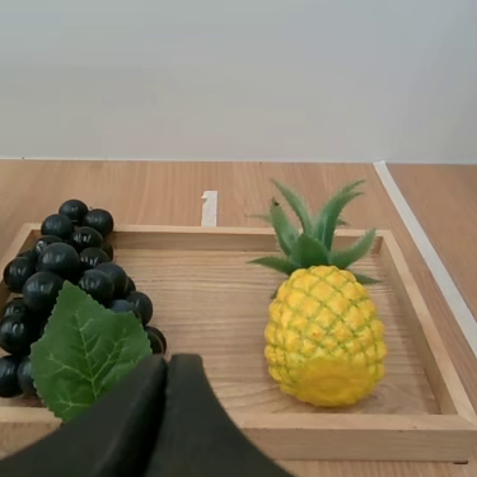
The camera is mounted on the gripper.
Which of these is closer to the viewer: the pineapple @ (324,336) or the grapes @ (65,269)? The pineapple, I think.
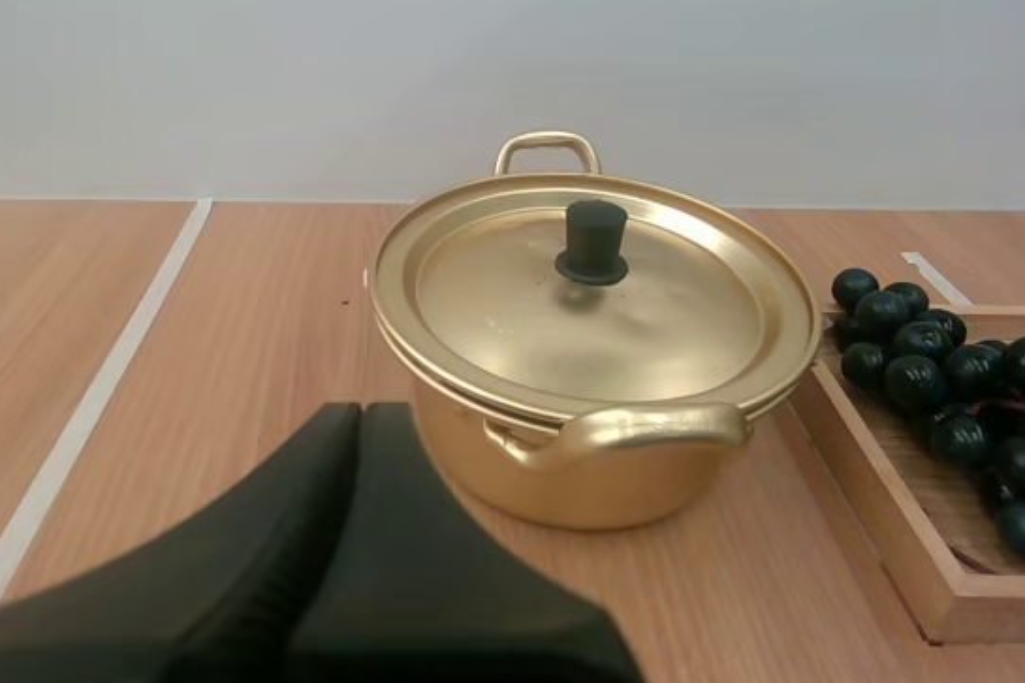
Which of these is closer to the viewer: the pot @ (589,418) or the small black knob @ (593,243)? The pot, I think.
